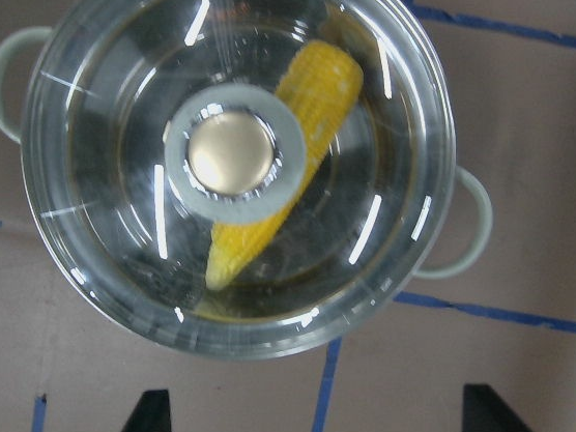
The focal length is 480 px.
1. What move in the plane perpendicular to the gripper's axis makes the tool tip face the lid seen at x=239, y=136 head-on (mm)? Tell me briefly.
Roughly 29 mm to the left and 92 mm up.
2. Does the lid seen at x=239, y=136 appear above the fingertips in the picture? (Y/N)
Y.
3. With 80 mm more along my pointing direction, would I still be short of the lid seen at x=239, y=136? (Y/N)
N.
